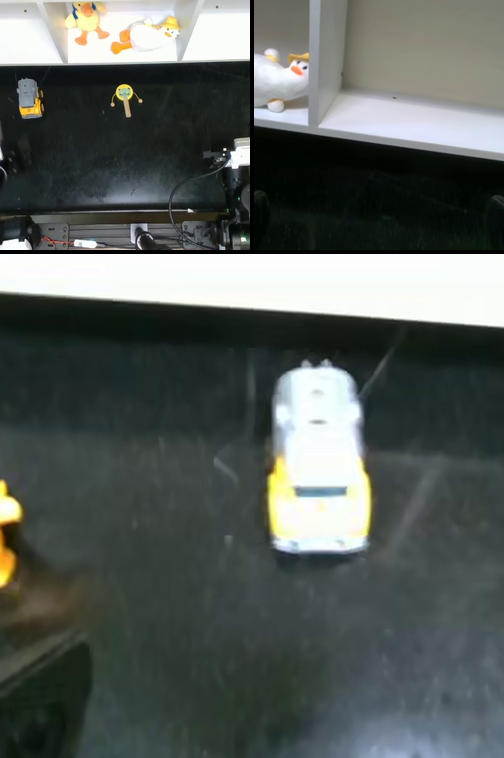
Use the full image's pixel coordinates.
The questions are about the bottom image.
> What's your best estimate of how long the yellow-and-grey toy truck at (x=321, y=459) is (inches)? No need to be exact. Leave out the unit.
4
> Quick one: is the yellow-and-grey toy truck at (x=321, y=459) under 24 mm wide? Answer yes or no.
no
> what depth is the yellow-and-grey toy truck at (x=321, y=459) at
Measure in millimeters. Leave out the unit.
259
